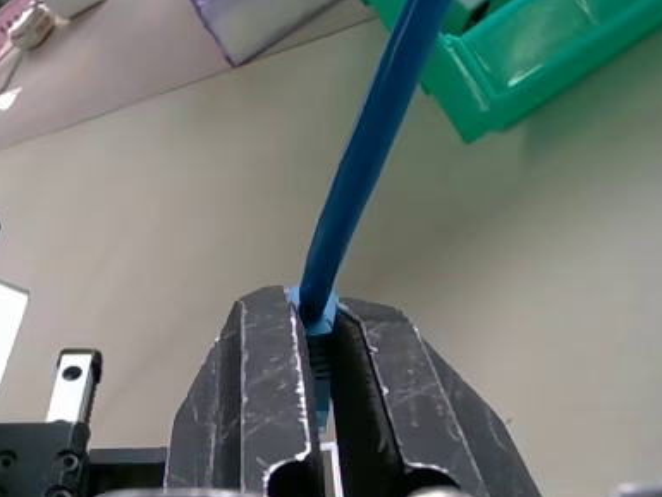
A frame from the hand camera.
The 3D distance between pixel <635, 422> and pixel <379, 329> comes to 3.9 inches.
Pixel <518, 279> appears at a camera distance of 7.7 inches.
The image puts pixel <112, 279> at a depth of 12.7 inches.
From where the picture was taken, pixel <444, 64> is about 8.2 inches away.
In camera coordinates, pixel <379, 329> has a depth of 3.3 inches.
The depth at pixel <193, 207> is 12.5 inches.
